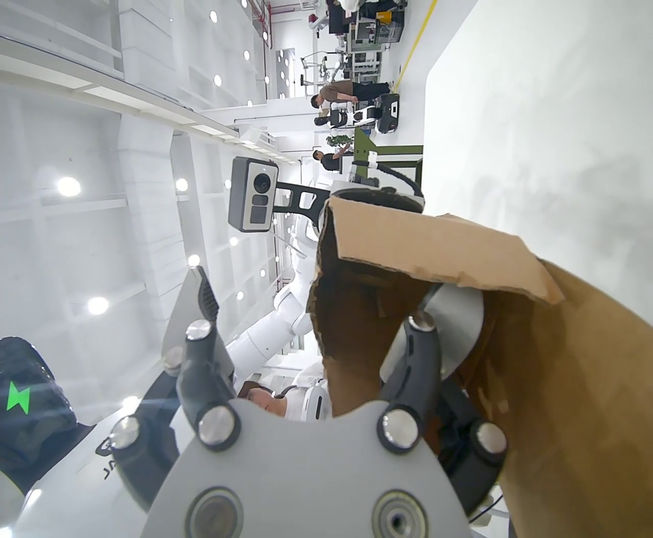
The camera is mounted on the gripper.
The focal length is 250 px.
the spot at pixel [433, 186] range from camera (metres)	0.49
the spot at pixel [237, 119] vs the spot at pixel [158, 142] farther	spot at pixel [237, 119]
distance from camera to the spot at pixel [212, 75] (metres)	4.51
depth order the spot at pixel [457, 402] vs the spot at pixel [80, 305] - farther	spot at pixel [80, 305]
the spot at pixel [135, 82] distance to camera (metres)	3.32
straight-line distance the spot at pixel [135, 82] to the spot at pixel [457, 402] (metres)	5.07
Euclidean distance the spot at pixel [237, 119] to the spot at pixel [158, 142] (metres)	1.49
